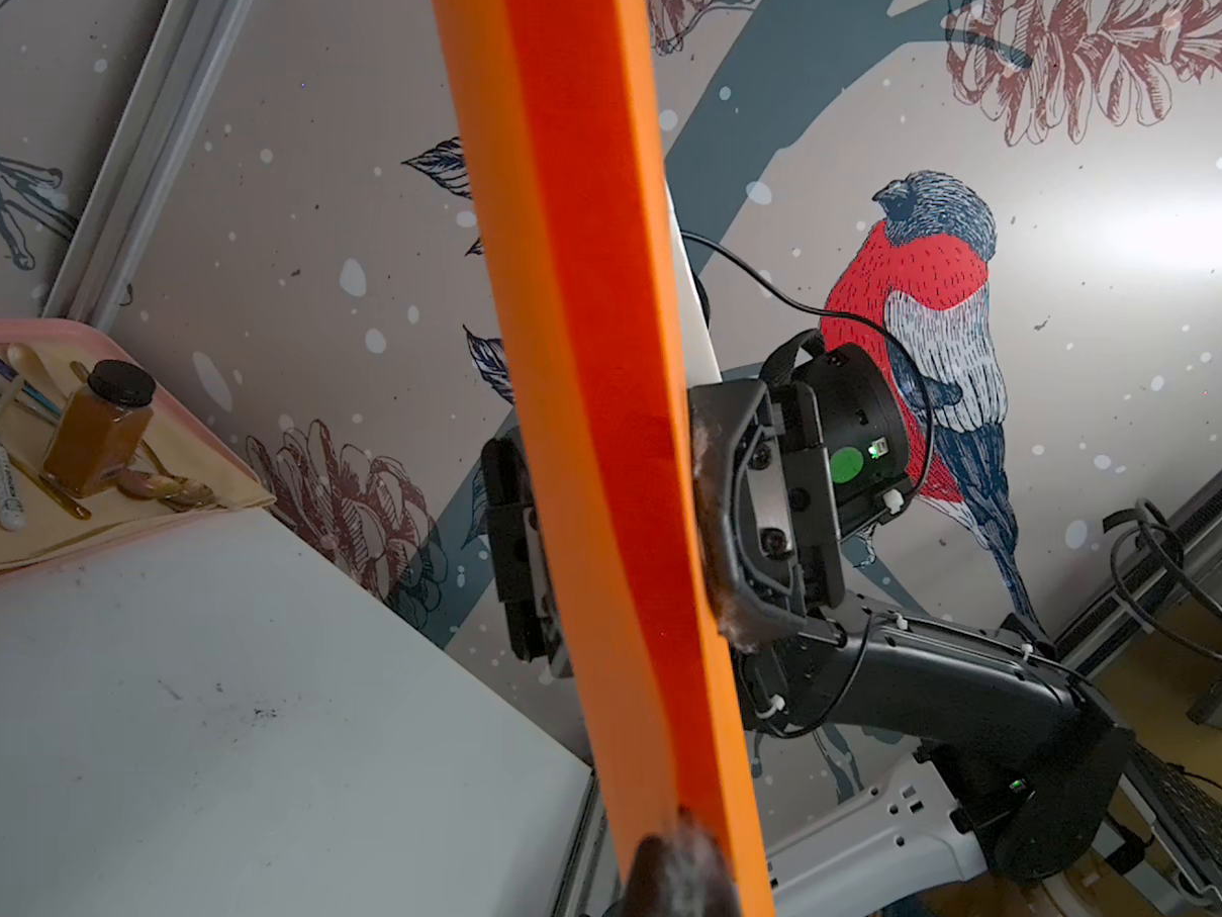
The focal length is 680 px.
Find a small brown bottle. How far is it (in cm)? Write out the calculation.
Position in the image: (104, 419)
Opposite edges: (71, 495), (129, 363)
Size in the image = sqrt((129 - 71)**2 + (495 - 363)**2) = 144 px
Actual size ~ 11.7 cm
Depth = focal length * actual size / size in the image = 680 * 11.7 / 144 = 55.2 cm
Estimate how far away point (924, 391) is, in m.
0.645
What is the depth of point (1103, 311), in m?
0.628
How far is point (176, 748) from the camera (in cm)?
48.3
